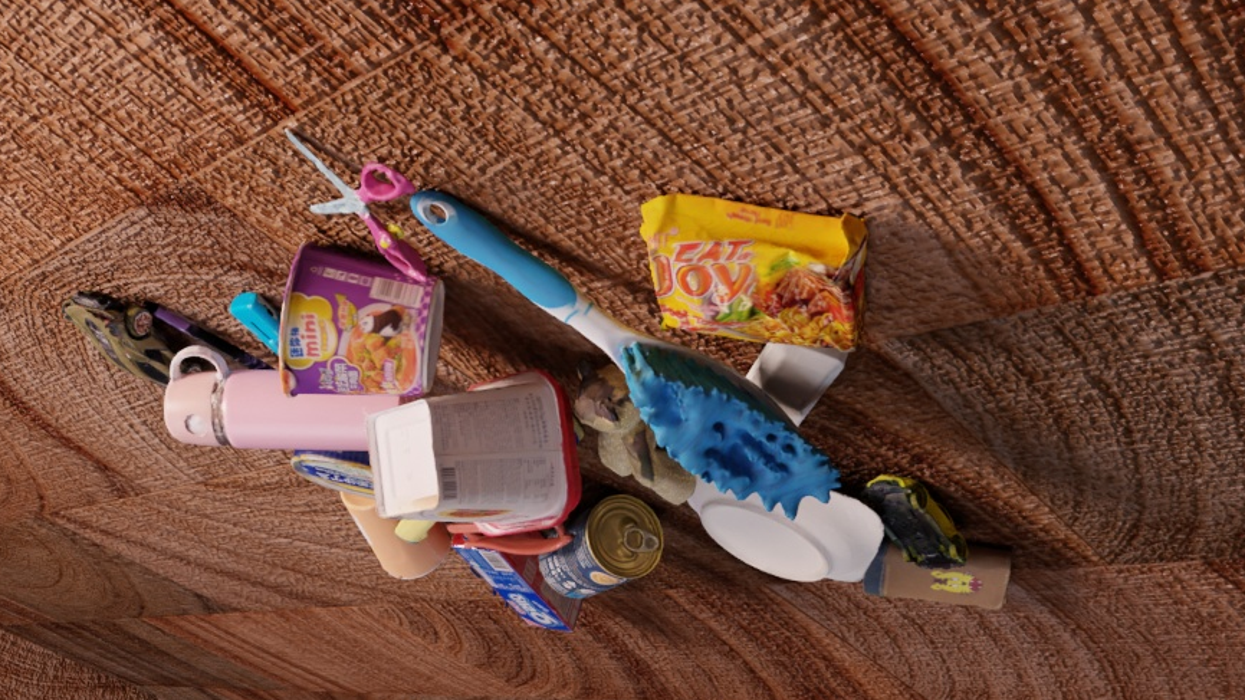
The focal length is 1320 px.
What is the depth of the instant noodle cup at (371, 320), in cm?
91.2
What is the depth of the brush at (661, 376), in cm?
83.5
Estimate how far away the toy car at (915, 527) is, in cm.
100.3
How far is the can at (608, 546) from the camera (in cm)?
119.7
